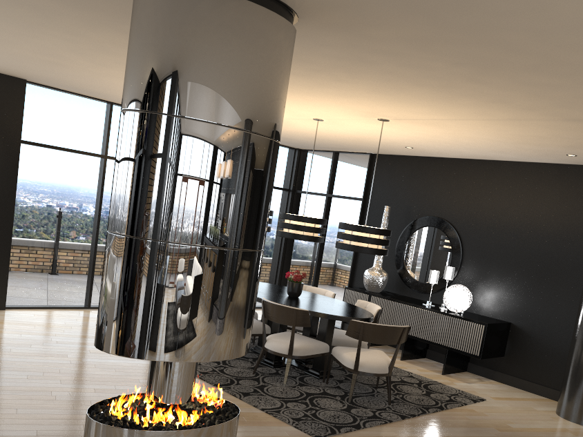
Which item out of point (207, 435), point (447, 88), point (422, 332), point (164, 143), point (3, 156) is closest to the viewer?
point (164, 143)

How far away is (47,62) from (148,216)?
3.70 metres

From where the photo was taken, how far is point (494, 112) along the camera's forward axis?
5.03 m

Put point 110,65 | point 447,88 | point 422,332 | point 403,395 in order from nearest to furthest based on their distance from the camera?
point 447,88
point 110,65
point 403,395
point 422,332

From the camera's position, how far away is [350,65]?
423cm

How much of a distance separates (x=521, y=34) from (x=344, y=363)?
3583 millimetres

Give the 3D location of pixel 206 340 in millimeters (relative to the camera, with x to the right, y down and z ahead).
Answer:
(-436, 623, 3063)

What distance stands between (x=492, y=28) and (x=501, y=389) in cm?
520

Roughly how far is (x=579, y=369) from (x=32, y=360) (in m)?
5.41

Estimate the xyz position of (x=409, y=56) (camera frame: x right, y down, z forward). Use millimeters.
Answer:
(708, -962, 3789)

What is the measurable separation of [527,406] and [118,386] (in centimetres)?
497

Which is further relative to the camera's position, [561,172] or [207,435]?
[561,172]

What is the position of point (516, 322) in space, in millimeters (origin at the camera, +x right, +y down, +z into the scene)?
(2768, 1272, 7422)

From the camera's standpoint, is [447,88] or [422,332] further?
[422,332]

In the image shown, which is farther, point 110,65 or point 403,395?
point 403,395

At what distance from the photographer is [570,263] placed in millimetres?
7055

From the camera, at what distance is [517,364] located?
7.34m

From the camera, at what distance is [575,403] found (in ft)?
20.2

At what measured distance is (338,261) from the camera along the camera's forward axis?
957 cm

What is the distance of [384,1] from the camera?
294 cm

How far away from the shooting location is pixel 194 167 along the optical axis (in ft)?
9.71

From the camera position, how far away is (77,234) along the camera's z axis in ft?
26.1

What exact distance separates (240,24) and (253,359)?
4431 mm
